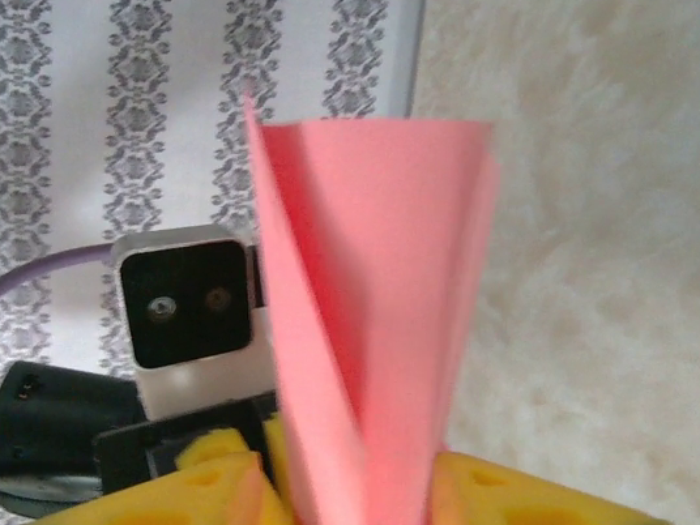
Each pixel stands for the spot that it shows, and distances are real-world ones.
how far between pixel (244, 38) and pixel (101, 277)
Answer:
~358 millimetres.
how far between pixel (400, 349) and pixel (316, 520)
Answer:
~43 millimetres.
how far between pixel (42, 225) and pixel (537, 153)
Answer:
~594 millimetres.
How far is pixel (537, 153) beyond pixel (316, 520) as seen from the camera?
Answer:
~258 millimetres.
Camera-to-pixel (244, 38) range?
Answer:
~654 millimetres.
Pixel (42, 225) — depth?
Answer:
~645 millimetres.
